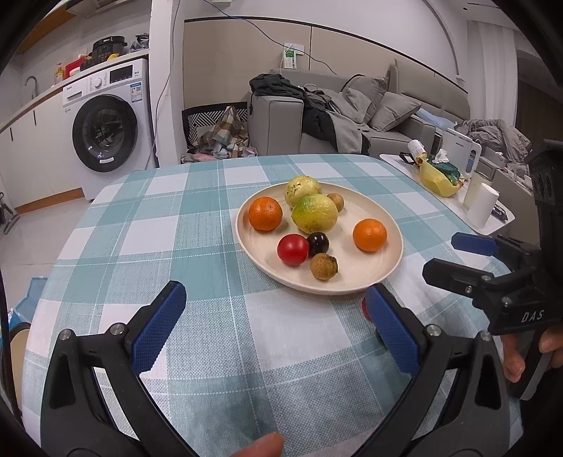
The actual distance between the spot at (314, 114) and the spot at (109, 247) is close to 1.239 meters.
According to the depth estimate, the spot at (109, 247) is 0.251 meters from the camera.
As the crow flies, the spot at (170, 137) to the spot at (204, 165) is 1.053 meters.
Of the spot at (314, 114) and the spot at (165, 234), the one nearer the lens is the spot at (165, 234).
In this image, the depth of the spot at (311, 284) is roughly 0.226 meters.
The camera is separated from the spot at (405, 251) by 0.275 meters.
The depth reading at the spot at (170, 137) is 1.272 meters.
